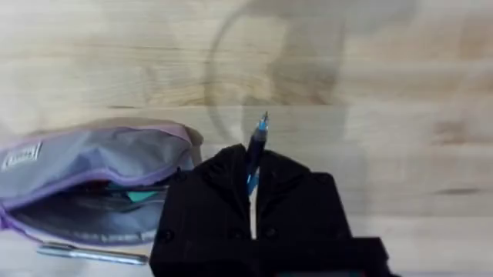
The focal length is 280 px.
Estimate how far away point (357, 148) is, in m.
0.325
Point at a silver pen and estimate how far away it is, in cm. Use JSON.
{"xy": [50, 248], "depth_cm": 37.0}
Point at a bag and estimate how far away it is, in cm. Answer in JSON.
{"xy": [119, 158], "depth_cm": 25.4}
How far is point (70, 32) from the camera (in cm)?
30.2
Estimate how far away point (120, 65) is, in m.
0.309
